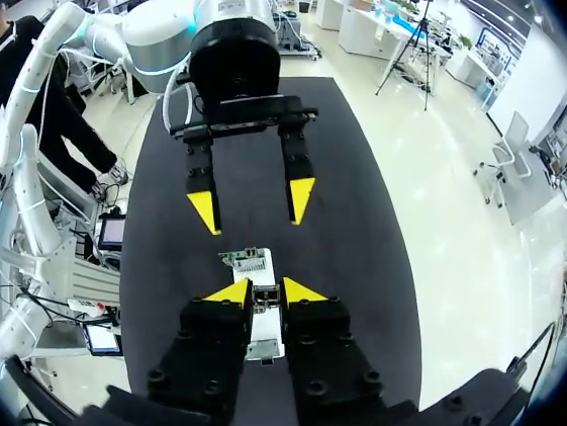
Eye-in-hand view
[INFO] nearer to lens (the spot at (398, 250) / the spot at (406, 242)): the spot at (398, 250)
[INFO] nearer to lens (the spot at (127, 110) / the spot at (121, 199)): the spot at (121, 199)
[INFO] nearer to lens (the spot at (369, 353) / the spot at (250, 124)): the spot at (250, 124)
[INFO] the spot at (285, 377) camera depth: 33.1 centimetres
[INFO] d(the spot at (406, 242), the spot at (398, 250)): 99.0 centimetres
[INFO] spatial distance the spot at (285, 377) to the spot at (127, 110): 259.6 centimetres
